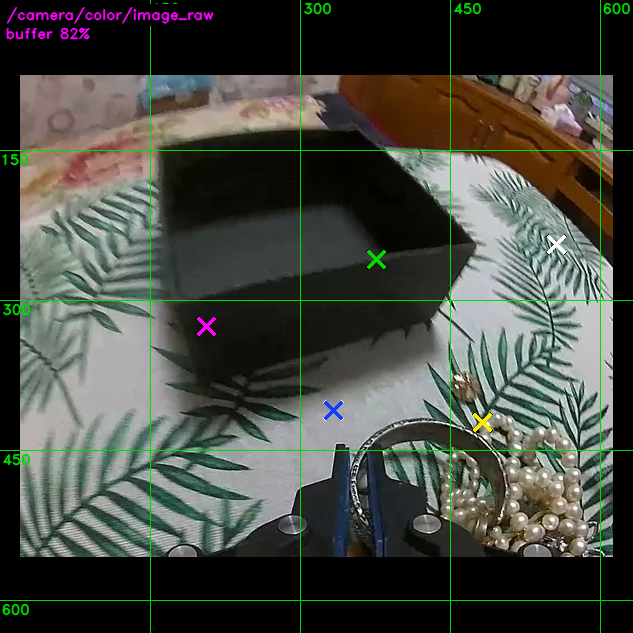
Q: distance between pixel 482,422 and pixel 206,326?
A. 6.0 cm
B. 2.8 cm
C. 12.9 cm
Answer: C
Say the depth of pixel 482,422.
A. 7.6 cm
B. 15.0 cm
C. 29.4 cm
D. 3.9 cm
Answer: B
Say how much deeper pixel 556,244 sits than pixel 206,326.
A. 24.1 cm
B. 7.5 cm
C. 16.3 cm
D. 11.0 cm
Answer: C
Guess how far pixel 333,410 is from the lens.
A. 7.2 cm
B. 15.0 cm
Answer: B
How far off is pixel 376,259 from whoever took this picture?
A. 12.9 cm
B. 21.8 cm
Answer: A
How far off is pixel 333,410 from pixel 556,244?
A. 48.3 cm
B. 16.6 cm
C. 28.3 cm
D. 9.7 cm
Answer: C
